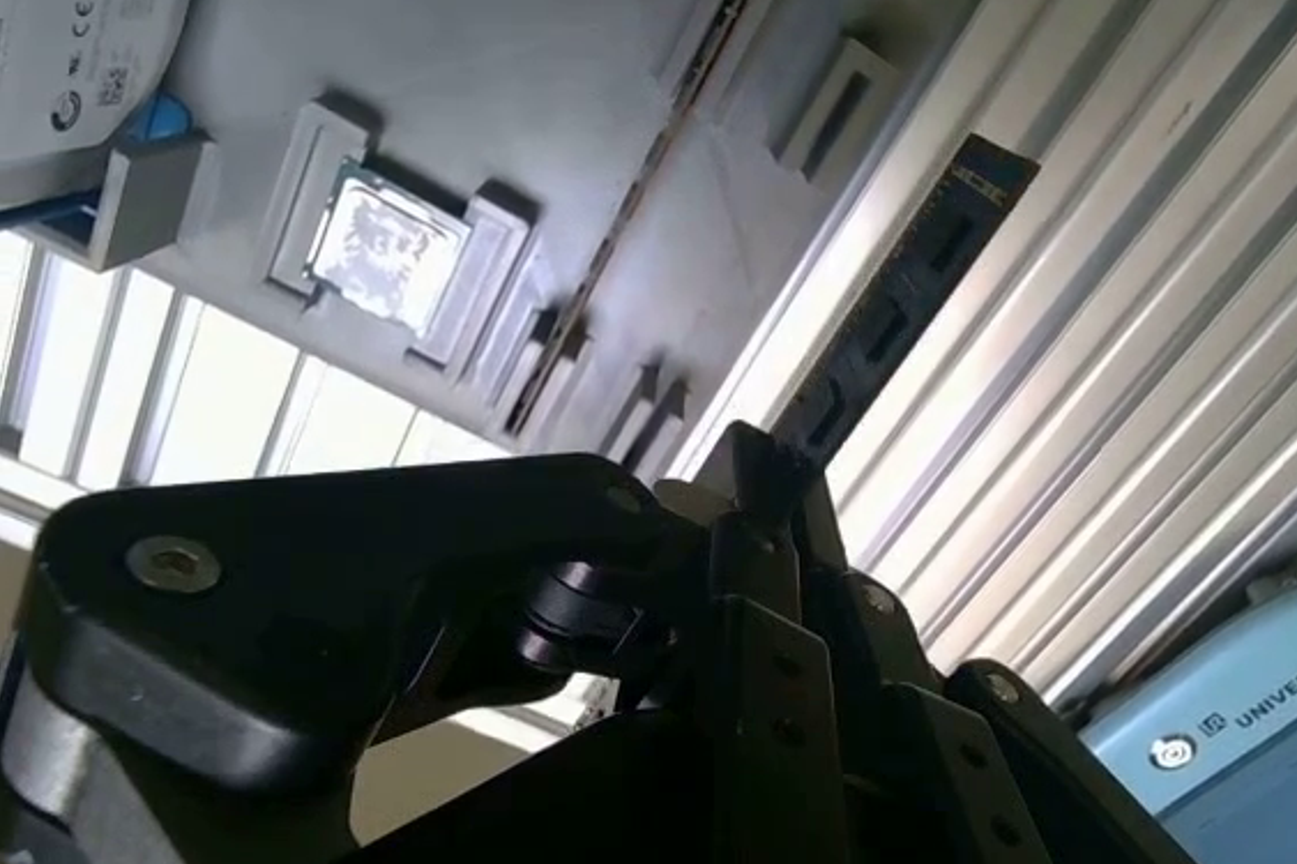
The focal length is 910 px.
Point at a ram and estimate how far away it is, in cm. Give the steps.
Position in the image: (906, 284)
Endpoints: (797, 450), (1005, 151)
Size in the image = √((1005 - 797)² + (450 - 151)²) = 364 px
Physical size ≈ 5.1 cm
Depth = focal length × physical size / size in the image = 910 × 5.1 / 364 = 12.8 cm
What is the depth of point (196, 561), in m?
0.07
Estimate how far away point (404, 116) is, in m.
0.25
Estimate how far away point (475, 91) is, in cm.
24.5
